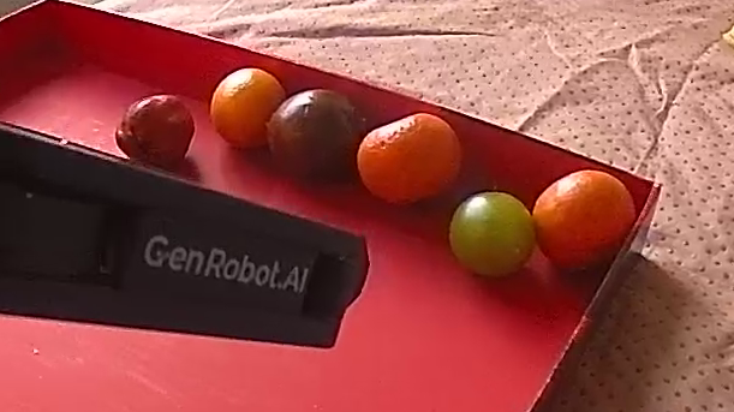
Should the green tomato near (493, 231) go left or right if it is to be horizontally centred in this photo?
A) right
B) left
B
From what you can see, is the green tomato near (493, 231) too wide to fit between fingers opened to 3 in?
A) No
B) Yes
A
